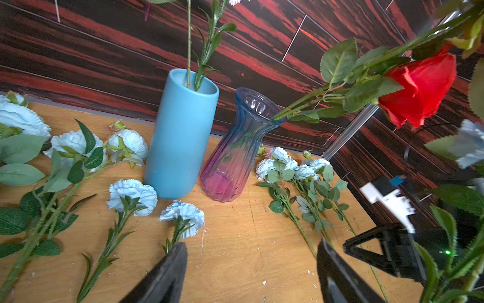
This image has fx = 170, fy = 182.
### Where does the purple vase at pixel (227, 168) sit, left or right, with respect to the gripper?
left

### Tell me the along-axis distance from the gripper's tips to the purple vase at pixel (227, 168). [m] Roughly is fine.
0.22

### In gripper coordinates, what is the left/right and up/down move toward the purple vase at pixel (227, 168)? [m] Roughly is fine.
left 0.04 and down 0.09

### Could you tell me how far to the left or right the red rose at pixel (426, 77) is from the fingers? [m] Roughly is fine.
right 0.16

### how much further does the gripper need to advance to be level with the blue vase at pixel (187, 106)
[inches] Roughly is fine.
7

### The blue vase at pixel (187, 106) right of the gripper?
no

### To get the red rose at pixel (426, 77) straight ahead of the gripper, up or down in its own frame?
up

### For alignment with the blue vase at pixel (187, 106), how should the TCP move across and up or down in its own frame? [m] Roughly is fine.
left 0.08 and up 0.04

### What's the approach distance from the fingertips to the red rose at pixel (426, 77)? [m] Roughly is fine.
0.10

